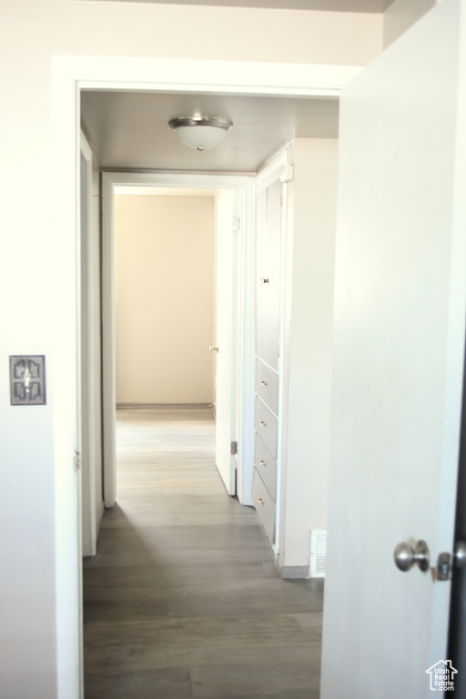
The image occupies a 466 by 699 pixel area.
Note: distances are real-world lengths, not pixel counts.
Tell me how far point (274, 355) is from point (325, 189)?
0.95 meters

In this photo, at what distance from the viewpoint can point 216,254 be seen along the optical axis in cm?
704

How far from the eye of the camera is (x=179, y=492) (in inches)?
174

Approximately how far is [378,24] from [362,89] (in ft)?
1.08

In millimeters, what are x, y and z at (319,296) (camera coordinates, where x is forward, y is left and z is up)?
(3107, -432, 265)

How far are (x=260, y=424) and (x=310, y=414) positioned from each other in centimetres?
82

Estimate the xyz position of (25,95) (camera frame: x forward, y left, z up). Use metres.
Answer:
(1.72, 0.57, 0.70)

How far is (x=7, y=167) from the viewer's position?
174 cm

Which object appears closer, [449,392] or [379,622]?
[449,392]

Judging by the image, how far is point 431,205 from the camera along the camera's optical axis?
4.10 feet

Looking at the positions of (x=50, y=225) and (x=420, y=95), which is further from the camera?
(x=50, y=225)

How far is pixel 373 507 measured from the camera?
5.02 ft

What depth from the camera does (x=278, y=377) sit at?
3393 mm

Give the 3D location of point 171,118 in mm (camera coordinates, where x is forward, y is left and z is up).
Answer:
(2660, 262, 982)

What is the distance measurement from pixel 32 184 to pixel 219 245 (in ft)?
10.5

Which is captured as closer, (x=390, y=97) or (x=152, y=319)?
(x=390, y=97)

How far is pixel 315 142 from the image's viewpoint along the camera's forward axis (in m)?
3.04

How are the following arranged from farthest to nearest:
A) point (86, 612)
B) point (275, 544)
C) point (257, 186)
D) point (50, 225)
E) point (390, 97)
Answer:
point (257, 186) → point (275, 544) → point (86, 612) → point (50, 225) → point (390, 97)

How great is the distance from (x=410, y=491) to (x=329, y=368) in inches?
71.3

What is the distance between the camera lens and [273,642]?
263 centimetres

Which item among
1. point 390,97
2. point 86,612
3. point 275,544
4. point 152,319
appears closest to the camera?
point 390,97

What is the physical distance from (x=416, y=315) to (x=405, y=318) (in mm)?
54

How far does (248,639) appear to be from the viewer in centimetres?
265
